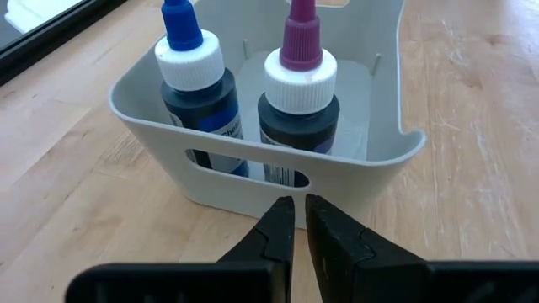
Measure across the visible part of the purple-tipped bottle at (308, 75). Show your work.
True span ≈ 2.7 cm
Endpoints: (264, 68), (334, 79)
Span in the image = √((334 − 264)² + (79 − 68)²) = 71 px
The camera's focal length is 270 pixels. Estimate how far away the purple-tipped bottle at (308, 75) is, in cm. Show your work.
Distance from the camera = focal length × true span / span in the image = 270 × 2.7 / 71 = 10.3 cm
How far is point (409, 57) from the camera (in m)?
0.276
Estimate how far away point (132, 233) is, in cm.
16.7
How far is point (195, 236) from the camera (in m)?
0.165
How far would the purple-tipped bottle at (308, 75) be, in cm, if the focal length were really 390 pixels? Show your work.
Distance from the camera = focal length × true span / span in the image = 390 × 2.7 / 71 = 14.8 cm
